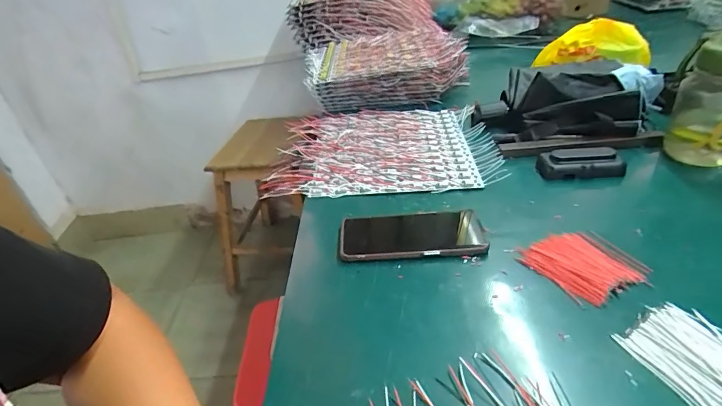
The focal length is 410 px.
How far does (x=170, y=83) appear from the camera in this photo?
151.4cm

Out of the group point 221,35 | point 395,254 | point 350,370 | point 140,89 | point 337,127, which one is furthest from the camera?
point 140,89

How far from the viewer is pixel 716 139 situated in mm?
517

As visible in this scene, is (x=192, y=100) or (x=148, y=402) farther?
(x=192, y=100)

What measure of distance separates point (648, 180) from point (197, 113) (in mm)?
1488

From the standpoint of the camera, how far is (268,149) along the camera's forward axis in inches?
45.13

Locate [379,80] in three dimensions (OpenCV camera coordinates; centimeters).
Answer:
(3.7, -24.1, 81.8)

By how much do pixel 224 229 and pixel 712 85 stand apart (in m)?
1.226

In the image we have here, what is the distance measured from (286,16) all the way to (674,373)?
113.7 cm

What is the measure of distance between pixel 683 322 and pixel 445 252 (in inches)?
8.28

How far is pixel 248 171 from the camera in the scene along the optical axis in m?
1.194

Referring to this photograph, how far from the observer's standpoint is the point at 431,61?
808 mm

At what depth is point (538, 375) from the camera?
12.65 inches

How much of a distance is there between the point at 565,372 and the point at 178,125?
1.634m

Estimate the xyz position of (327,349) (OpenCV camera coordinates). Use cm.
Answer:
(-3.1, 13.3, 37.5)

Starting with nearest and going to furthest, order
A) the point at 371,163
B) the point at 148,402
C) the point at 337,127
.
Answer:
the point at 148,402, the point at 371,163, the point at 337,127

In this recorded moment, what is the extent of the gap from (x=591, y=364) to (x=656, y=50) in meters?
1.207

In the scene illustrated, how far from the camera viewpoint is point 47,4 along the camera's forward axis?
53.13 inches

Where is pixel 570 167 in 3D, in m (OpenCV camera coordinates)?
(0.279, -0.048, 0.553)

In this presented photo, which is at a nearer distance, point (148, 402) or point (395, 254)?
point (148, 402)

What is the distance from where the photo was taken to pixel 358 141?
0.694 m

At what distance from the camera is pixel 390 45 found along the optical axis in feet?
3.130

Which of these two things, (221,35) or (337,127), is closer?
(337,127)
